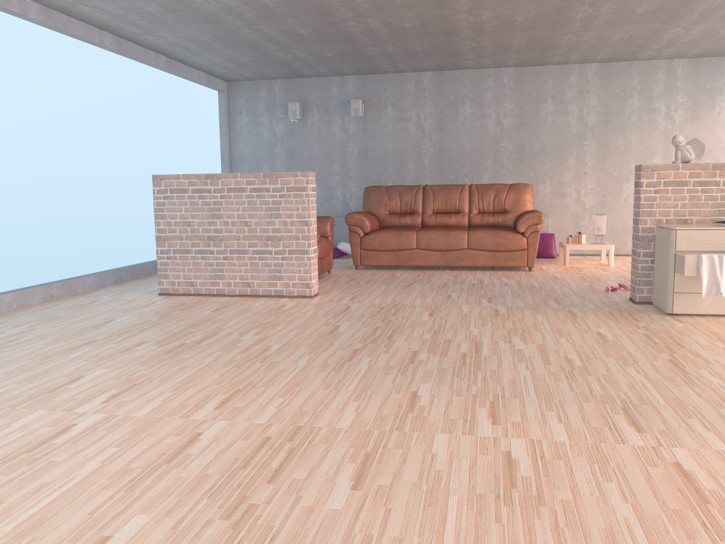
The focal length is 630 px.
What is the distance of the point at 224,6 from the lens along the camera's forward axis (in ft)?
17.5

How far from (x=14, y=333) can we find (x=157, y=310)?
1.02 metres

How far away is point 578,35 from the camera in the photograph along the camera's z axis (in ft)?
21.4

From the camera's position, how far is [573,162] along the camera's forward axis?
8.21 m

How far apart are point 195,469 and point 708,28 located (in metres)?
6.67

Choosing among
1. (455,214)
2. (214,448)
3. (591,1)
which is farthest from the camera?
(455,214)

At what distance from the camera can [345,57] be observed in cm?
743

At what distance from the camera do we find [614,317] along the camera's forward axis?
4.32 meters

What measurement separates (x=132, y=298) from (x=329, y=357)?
8.94 ft

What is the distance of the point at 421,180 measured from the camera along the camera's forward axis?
28.3 ft

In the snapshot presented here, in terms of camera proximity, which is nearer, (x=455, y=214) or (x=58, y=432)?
(x=58, y=432)

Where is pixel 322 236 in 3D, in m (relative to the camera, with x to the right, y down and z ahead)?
(-0.43, -0.38, 6.74)

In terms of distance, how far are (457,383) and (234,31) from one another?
4.69 m

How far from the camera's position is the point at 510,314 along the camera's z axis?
4.50 meters

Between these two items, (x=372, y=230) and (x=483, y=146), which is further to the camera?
(x=483, y=146)

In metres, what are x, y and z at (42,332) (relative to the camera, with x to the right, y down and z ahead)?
(-2.10, 0.40, 4.12)

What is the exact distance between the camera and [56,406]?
2.67m

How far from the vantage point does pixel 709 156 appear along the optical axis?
7898mm

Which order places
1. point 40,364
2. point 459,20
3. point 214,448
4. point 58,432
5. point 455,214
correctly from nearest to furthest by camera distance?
1. point 214,448
2. point 58,432
3. point 40,364
4. point 459,20
5. point 455,214

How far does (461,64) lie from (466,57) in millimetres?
419

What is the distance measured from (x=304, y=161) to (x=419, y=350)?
587 cm

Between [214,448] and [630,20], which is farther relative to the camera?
[630,20]

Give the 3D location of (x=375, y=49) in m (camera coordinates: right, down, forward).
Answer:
(0.15, -2.50, 7.08)
